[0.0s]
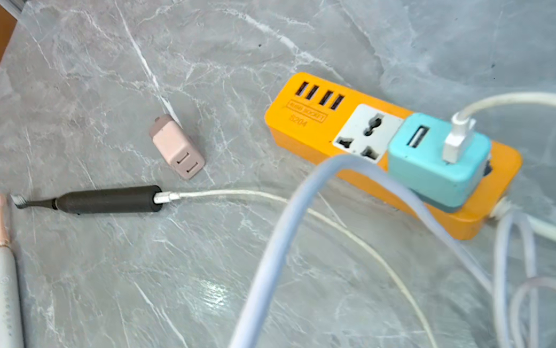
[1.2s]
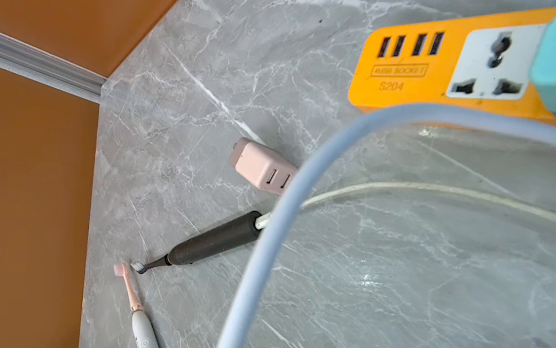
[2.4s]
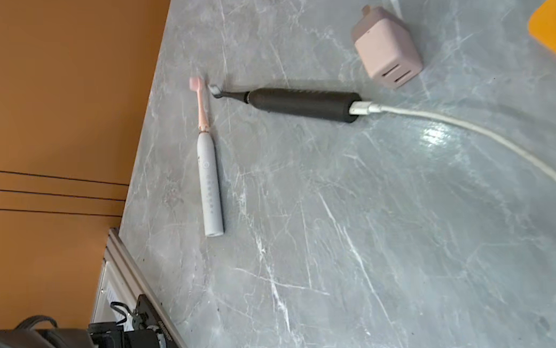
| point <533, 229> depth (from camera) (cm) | 26.6 |
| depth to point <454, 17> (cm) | 31.7 |
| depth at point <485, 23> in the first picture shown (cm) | 32.1 |
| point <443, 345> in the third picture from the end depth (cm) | 23.6 |
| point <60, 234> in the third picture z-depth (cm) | 67.3 |
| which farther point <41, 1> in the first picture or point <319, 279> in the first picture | point <41, 1> in the first picture |
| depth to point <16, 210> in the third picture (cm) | 60.2 |
